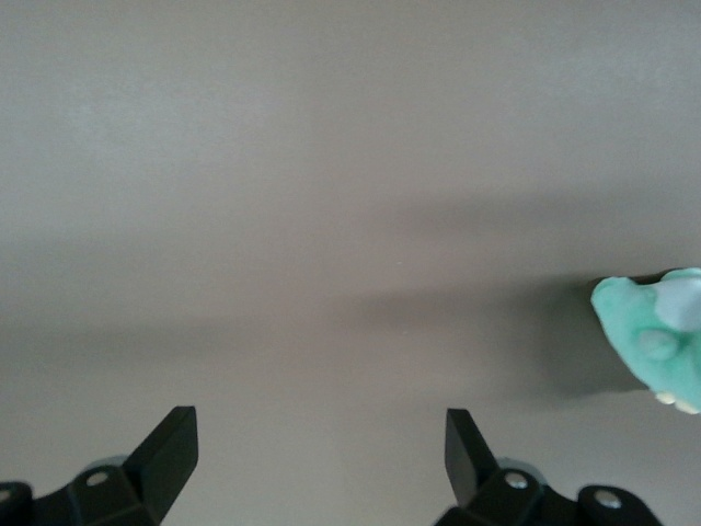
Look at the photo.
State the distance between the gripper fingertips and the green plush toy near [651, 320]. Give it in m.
Estimated at 0.296 m.
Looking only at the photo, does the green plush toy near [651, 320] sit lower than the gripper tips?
No.
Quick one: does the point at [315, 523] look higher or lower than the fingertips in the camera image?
The point at [315, 523] is lower in the camera image.
